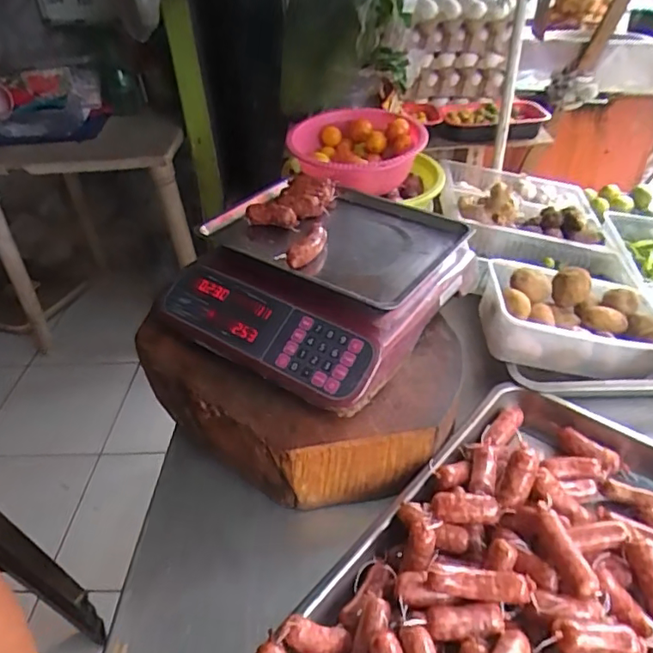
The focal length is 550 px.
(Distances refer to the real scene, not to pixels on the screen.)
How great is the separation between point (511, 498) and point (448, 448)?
0.345 feet

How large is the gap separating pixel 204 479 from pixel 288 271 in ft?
0.923

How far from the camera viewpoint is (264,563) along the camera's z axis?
61.3 centimetres

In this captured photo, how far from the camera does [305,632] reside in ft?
1.597

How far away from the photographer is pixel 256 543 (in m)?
0.631

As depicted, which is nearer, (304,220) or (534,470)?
(534,470)

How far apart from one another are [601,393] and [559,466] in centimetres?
16.9

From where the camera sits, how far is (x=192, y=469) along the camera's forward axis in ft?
2.289

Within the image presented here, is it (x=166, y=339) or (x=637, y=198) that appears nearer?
(x=166, y=339)

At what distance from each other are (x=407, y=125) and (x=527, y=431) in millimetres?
548

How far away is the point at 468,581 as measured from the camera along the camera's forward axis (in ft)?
1.668

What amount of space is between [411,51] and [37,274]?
1794mm

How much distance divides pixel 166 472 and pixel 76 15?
1.690m

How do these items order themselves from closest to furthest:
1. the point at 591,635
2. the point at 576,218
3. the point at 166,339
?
the point at 591,635 → the point at 166,339 → the point at 576,218

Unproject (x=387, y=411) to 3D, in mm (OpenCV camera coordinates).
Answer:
(71, 100, 645)

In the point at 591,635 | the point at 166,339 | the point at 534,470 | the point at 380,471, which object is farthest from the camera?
the point at 166,339

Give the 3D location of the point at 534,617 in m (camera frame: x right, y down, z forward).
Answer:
(0.189, 0.263, 0.498)

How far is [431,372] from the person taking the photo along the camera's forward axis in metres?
0.684

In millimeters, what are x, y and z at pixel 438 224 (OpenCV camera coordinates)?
(158, -143, 775)

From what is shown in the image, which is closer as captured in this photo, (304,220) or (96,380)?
(304,220)

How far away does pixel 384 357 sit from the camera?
640 millimetres

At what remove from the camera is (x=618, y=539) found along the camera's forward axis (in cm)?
55.0

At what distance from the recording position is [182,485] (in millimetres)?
684
